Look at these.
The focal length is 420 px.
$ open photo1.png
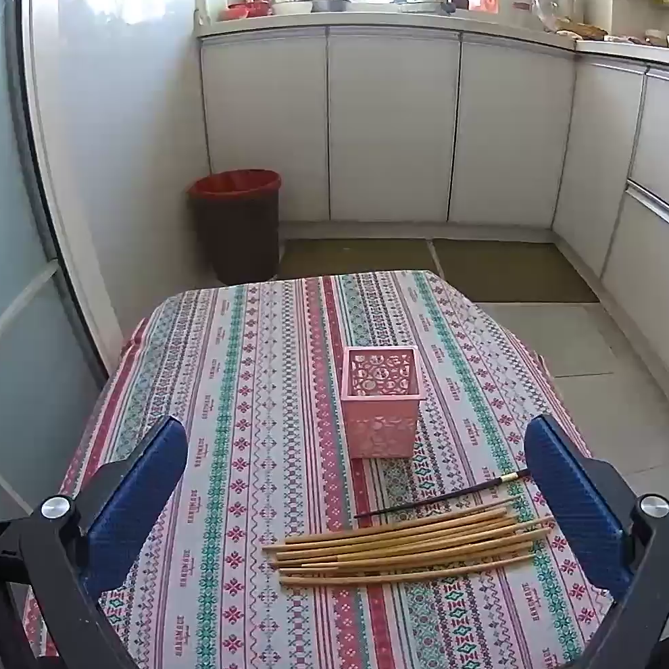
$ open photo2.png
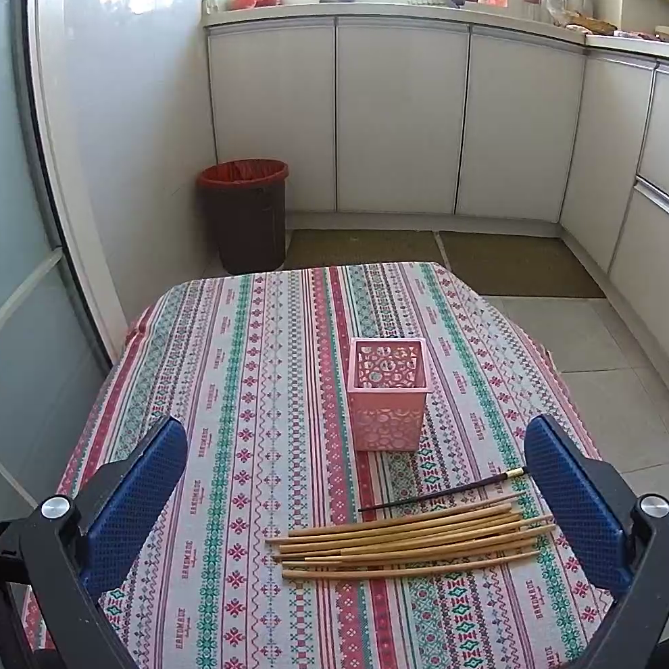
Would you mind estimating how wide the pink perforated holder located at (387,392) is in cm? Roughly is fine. 7
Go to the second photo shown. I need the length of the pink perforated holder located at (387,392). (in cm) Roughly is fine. 12
